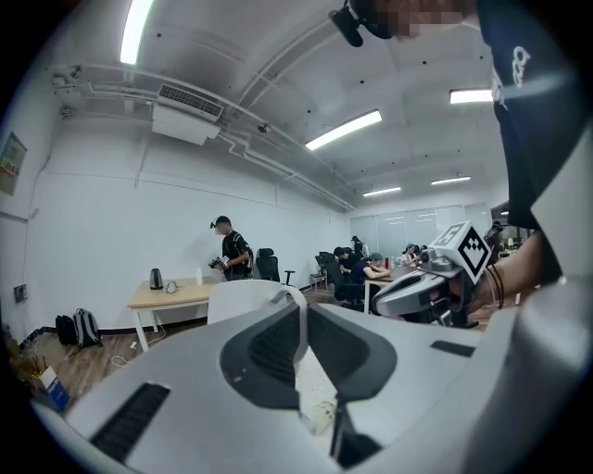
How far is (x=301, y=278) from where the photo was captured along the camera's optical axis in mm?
3653

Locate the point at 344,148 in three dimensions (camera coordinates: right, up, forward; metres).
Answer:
(1.188, 2.300, 3.235)

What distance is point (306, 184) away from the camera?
3.40 m

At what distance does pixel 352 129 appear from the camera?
1.63m

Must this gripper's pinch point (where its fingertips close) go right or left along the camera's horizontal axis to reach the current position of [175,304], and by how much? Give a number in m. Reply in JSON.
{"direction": "left", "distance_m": 1.083}

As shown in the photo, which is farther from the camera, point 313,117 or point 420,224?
point 420,224

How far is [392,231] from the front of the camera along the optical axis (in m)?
4.63

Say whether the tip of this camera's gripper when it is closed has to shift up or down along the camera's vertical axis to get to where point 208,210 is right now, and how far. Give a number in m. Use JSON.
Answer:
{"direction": "up", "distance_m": 0.475}

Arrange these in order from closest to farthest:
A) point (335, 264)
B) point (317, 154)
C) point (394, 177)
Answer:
1. point (335, 264)
2. point (317, 154)
3. point (394, 177)

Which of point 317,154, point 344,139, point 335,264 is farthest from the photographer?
point 317,154

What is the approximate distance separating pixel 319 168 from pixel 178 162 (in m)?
3.71

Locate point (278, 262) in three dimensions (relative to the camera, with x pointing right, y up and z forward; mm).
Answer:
(-464, -605, 3106)

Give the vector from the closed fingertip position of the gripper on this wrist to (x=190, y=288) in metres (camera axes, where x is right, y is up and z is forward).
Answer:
(-1.241, -0.546, 1.190)

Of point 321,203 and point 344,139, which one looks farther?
point 321,203

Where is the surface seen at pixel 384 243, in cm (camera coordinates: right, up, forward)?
(323.8, -30.8, 478.3)

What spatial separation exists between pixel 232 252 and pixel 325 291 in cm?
270.4

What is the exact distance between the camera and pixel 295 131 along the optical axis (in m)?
2.66

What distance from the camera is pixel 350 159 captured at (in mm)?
3736

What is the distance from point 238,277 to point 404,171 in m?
5.63

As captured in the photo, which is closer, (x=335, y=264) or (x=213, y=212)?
(x=213, y=212)

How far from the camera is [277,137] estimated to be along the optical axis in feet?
8.70

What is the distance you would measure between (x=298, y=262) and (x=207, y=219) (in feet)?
7.76

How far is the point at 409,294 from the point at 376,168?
5291mm

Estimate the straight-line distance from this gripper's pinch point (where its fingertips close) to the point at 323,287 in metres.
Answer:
4.17

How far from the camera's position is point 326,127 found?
2.53 meters

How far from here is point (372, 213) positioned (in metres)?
5.17

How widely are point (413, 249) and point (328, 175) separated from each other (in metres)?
3.49
